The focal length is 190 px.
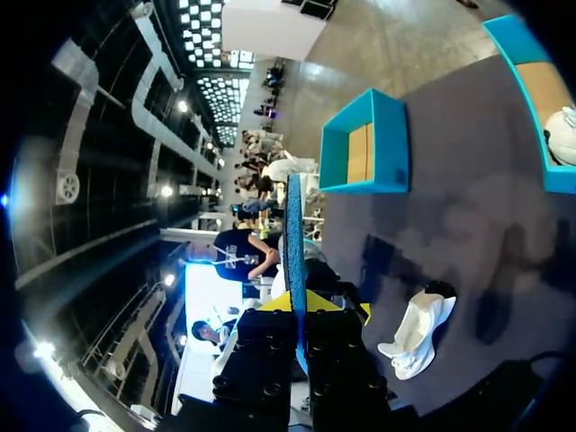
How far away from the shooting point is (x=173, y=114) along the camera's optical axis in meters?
4.704

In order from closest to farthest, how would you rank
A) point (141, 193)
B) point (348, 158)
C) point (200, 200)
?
1. point (348, 158)
2. point (141, 193)
3. point (200, 200)

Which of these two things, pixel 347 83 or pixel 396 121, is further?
pixel 347 83

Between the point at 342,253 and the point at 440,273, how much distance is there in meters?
0.505

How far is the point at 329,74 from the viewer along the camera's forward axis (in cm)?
279.6

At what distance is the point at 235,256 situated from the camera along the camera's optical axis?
1585 millimetres

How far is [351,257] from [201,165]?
25.013 ft

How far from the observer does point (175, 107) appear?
4704mm

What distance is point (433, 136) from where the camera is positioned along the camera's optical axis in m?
0.383

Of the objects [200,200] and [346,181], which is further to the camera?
[200,200]

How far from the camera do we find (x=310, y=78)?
3846 millimetres

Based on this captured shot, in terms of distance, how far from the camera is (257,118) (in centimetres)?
657.3

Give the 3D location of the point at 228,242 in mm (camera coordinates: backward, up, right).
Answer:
(-1599, -189, -647)

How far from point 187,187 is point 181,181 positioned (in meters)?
0.369

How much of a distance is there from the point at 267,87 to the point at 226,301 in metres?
7.421

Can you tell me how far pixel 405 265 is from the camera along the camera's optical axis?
483 mm

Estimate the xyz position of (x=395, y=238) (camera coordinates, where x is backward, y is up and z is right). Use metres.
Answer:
(-0.533, -0.051, 0.293)

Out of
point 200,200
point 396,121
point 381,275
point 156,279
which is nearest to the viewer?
point 396,121

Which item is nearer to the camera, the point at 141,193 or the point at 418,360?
the point at 418,360

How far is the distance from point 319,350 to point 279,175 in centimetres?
223.4

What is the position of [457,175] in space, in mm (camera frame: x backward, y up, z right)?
(-324, 107, 370)

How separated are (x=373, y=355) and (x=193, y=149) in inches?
322.63

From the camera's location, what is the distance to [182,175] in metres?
6.119
